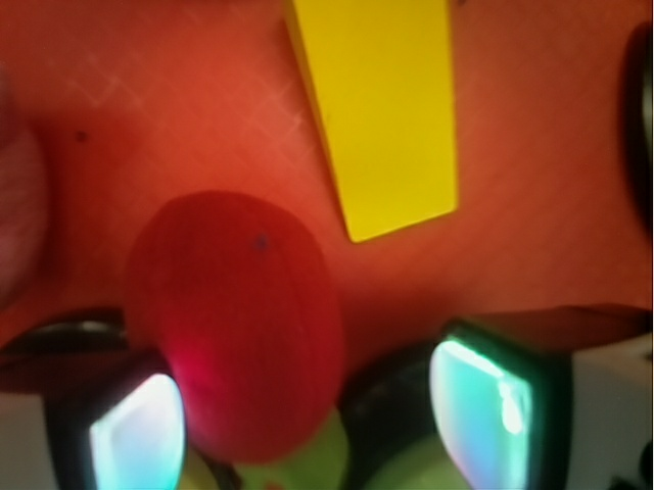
straight-line distance the spot at pixel x=290, y=161 to the tray at x=153, y=113	35 mm.
the spot at pixel x=633, y=267 depth (from camera)	97 mm.
the tray at x=153, y=113 z distance from camera	80 mm.
the spot at pixel x=277, y=74 z-depth	80 mm.
foreground pick, the spot at pixel x=639, y=235 vs the spot at pixel x=20, y=66	The spot at pixel x=20, y=66.
the spot at pixel x=16, y=267 distance from viewpoint	69 mm.
the spot at pixel x=639, y=235 to the spot at pixel x=633, y=267 straight line	11 mm.
lens-to-spot at pixel x=290, y=161 distance	84 mm.
